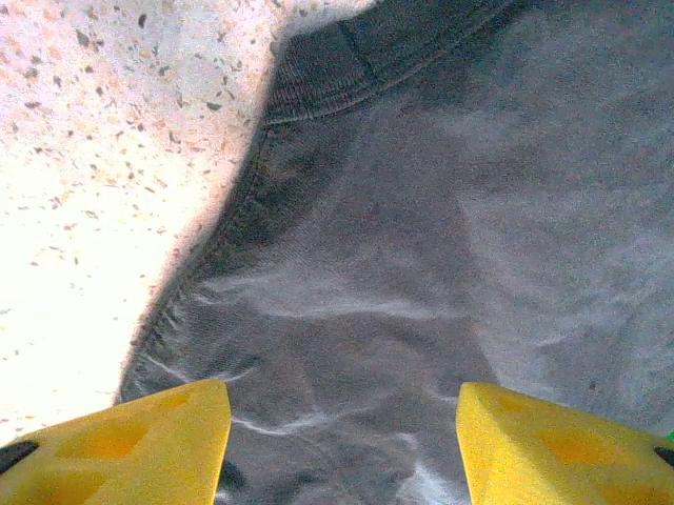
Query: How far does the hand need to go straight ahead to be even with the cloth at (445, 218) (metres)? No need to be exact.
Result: 0.12 m
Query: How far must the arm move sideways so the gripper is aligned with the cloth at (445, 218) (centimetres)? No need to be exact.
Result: right 5 cm
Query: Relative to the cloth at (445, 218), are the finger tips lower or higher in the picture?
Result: lower
